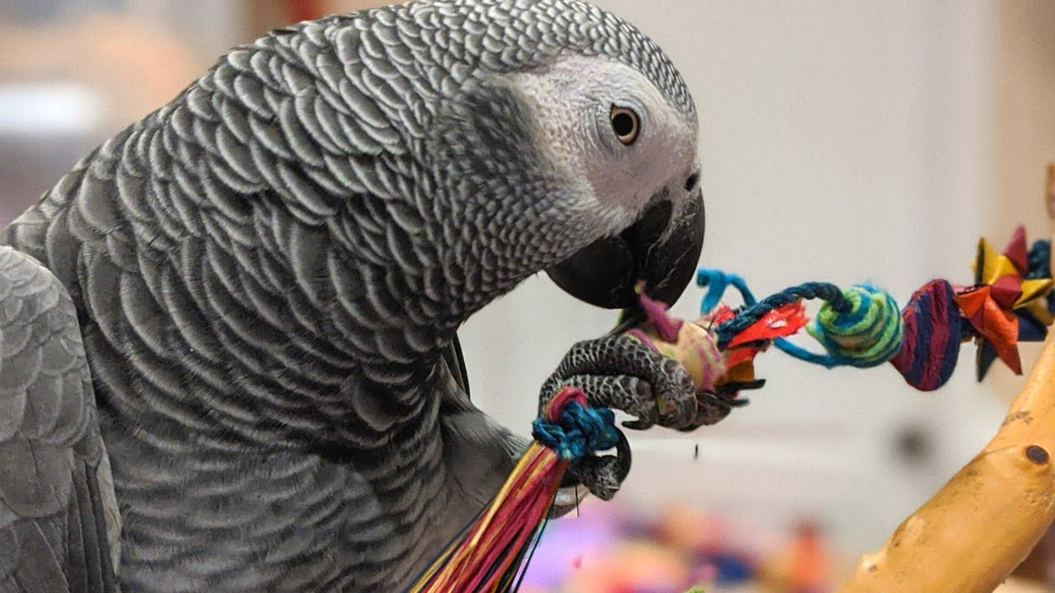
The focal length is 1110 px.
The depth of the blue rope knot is 12.2 in.
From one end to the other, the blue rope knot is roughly 0.9 in.
